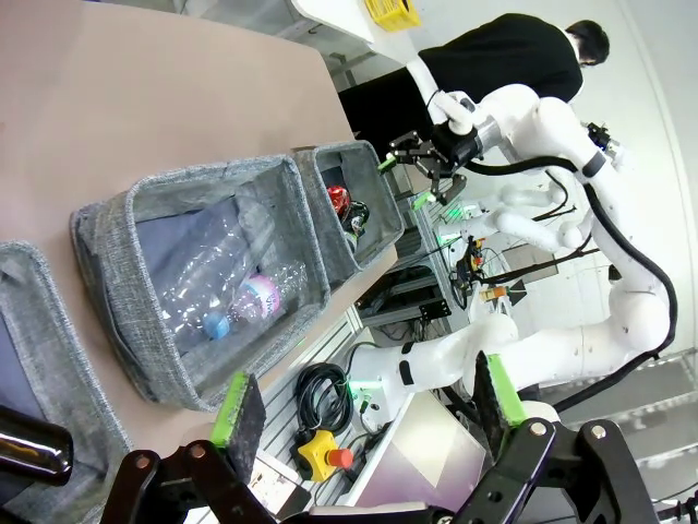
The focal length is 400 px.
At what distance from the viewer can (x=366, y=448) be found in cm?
89.0

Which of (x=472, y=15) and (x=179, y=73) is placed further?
(x=472, y=15)

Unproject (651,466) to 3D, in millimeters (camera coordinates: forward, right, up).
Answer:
(2039, 2230, -1469)

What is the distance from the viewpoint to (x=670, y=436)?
2169mm

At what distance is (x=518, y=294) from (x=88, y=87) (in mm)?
2762

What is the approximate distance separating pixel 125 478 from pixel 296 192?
0.470m

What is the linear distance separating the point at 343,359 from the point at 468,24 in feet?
10.120

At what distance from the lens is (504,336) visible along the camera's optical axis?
0.753 metres

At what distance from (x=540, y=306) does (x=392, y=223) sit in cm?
282.6

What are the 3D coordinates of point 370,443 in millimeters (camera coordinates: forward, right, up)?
(901, 49, -428)

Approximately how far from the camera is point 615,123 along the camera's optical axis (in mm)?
2551

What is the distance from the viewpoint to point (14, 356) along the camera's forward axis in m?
0.249

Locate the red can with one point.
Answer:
(339, 199)

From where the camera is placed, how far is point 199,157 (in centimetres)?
51.1

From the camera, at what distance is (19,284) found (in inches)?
10.06

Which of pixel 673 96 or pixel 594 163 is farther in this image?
pixel 673 96

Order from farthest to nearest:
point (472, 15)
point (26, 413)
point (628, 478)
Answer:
1. point (472, 15)
2. point (26, 413)
3. point (628, 478)

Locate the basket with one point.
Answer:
(327, 165)

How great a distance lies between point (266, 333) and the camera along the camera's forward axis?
20.21 inches
